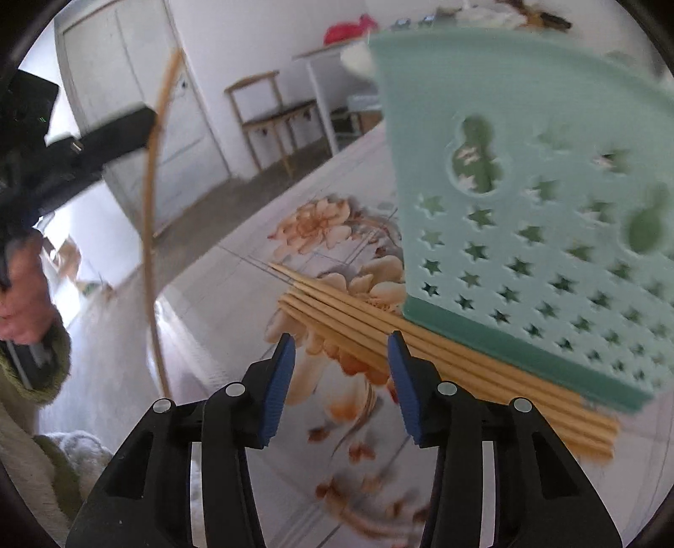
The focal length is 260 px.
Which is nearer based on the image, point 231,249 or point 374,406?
point 374,406

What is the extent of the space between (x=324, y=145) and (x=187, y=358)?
188.4 centimetres

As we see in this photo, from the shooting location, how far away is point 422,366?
0.273 feet

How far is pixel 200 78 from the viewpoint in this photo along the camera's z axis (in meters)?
1.107

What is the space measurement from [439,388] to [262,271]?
145 mm

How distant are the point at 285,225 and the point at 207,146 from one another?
6.035ft

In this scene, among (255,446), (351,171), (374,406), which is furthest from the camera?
(351,171)

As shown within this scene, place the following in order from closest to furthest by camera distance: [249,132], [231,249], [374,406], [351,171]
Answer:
[374,406], [231,249], [351,171], [249,132]

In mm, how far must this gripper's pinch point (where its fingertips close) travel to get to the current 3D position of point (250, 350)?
57

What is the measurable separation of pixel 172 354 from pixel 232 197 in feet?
5.214

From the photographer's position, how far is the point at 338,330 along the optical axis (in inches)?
5.35

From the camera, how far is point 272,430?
0.232ft

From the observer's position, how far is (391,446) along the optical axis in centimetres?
9.4

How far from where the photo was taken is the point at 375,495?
0.261 feet

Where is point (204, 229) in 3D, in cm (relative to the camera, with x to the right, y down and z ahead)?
(-81.8, -28.5, 133.8)

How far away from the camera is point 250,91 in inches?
51.89

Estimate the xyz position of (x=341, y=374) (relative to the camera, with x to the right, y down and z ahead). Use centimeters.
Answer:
(-0.1, 4.9, 12.4)

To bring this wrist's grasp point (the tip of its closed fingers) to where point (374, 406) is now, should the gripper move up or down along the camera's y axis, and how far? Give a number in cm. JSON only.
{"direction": "down", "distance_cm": 2.4}

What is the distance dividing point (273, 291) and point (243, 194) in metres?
1.553

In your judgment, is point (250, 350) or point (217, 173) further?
point (217, 173)

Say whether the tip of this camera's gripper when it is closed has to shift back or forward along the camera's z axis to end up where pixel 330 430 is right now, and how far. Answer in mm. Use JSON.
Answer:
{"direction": "back", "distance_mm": 24}

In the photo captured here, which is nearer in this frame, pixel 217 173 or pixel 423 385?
pixel 423 385

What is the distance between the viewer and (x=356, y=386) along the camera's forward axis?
0.386ft

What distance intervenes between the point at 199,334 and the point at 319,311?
0.091 metres

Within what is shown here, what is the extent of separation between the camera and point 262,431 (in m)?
0.064

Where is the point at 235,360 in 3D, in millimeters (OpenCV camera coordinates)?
(-64, 49, 139)

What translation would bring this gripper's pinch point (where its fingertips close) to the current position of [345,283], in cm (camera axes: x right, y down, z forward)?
(0.0, -3.3, 2.5)
